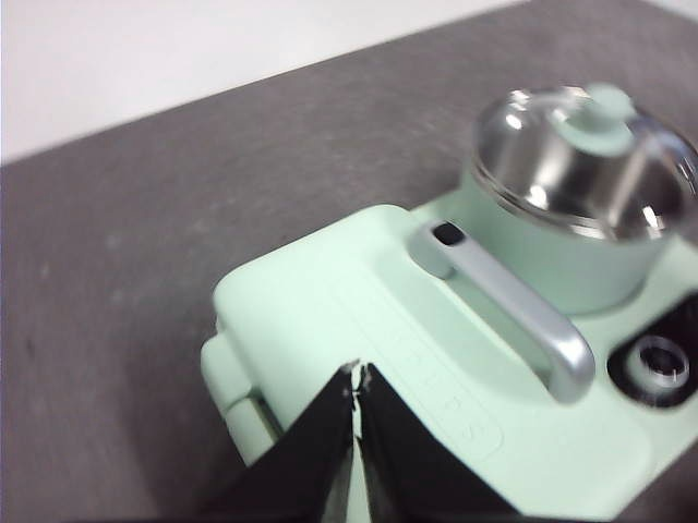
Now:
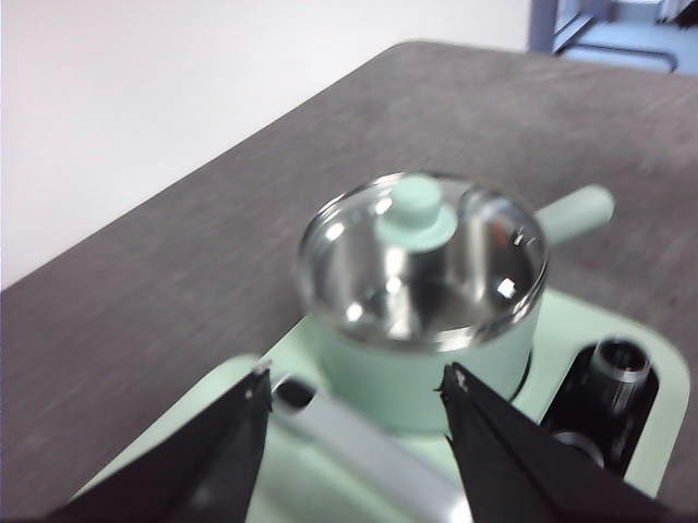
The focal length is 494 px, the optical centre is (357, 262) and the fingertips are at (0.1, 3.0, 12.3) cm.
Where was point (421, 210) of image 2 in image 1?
[605, 116]
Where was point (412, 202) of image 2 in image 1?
[602, 105]
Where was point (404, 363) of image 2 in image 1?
[548, 234]
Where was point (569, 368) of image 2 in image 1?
[683, 303]
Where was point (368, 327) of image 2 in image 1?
[523, 198]
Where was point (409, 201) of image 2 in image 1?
[600, 103]
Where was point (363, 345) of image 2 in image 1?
[516, 210]
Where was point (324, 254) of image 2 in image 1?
[499, 135]
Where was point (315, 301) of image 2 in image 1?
[480, 169]
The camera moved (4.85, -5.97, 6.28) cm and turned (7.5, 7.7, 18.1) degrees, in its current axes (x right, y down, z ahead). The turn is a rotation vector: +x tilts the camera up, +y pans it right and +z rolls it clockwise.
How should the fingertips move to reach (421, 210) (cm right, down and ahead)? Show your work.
Same point in image 1: (605, 116)
Lens distortion: small
Corrected for the turn = (605, 116) rotated by (-7.5, -7.7, -18.1) degrees = (478, 135)
Shift in y = 135 − 210 = -75 px
Pixels from centre = 135 − 262 = -127 px
Depth = (focal length × move down − pixels from centre × move ahead) / shift = (494 × (-5.97) − (-127) × 6.28) / (-75) = (-2949.18 − (-797.56)) / (-75) = -2151.62 / (-75) = 28.7 cm
Right of the camera = (x − centre x) × depth / focal length = (421 − 357) × 28.7 / 494 = 3.7 cm
Down from the camera = (y − centre y) × depth / focal length = (210 − 262) × 28.7 / 494 = -3.0 cm
From the fingertips = (right, down, depth) − fingertips = (3.7, -3.0, 28.7) − (0.1, 3.0, 12.3) = (3.6, -6.0, 16.4) cm
If I closed now, would that point be between the fingertips? no
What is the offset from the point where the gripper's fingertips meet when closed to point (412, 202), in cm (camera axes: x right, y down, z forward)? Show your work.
Same point in image 1: (602, 105)
Lens distortion: small
Corrected for the turn = (602, 105) rotated by (-7.5, -7.7, -18.1) degrees = (472, 127)
Shift in y = 127 − 202 = -75 px
Pixels from centre = 127 − 262 = -135 px
Depth = (focal length × move down − pixels from centre × move ahead) / shift = (494 × (-5.97) − (-135) × 6.28) / (-75) = (-2949.18 − (-847.8)) / (-75) = -2101.38 / (-75) = 28.0 cm
Right of the camera = (x − centre x) × depth / focal length = (412 − 357) × 28.0 / 494 = 3.1 cm
Down from the camera = (y − centre y) × depth / focal length = (202 − 262) × 28.0 / 494 = -3.4 cm
From the fingertips = (right, down, depth) − fingertips = (3.1, -3.4, 28.0) − (0.1, 3.0, 12.3) = (3.0, -6.4, 15.7) cm
If I closed now, would that point be between the fingertips? no
